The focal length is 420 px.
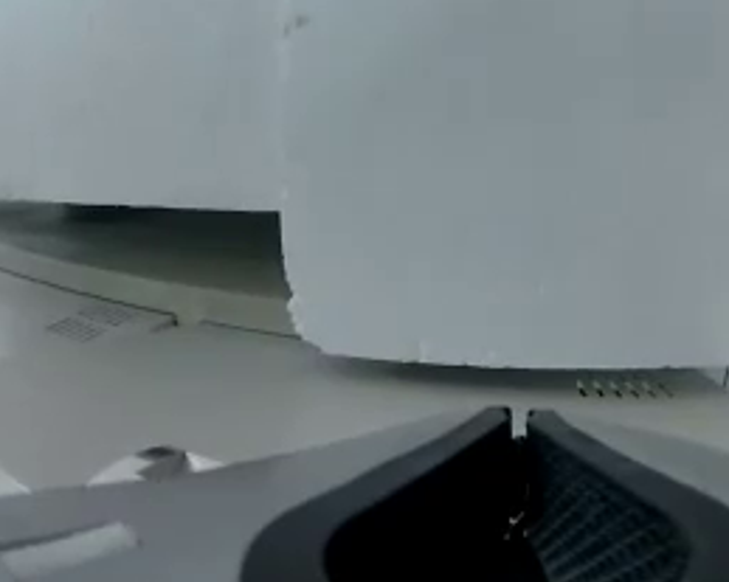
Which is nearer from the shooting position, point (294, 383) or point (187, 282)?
point (294, 383)

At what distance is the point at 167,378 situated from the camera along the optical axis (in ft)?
1.086

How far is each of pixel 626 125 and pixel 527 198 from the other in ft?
0.212

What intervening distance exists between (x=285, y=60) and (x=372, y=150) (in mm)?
77

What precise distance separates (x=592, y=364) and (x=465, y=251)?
97mm

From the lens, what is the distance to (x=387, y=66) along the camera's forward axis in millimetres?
210

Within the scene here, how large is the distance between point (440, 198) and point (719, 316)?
0.172 meters

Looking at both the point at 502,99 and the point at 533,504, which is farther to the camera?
the point at 502,99

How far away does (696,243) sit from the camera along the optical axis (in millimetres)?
175

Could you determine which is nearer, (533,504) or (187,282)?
(533,504)

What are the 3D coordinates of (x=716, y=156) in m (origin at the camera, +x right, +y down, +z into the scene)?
(0.174, -0.065, 0.157)

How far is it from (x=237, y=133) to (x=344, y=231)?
0.332 ft

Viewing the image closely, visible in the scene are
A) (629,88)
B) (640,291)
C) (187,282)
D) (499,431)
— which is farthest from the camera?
(187,282)

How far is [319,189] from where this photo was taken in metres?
0.249

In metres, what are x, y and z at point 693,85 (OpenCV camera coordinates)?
(0.158, -0.101, 0.150)

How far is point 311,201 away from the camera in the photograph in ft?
0.830

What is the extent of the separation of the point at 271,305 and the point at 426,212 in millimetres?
187

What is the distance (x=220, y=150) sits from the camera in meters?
0.285

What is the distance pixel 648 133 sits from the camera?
168 millimetres

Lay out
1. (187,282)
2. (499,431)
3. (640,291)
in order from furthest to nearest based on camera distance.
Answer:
(187,282), (640,291), (499,431)

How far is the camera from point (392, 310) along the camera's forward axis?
25.4 cm

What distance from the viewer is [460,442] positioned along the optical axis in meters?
0.096

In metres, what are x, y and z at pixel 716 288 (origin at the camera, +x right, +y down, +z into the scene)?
(0.185, 0.006, 0.178)
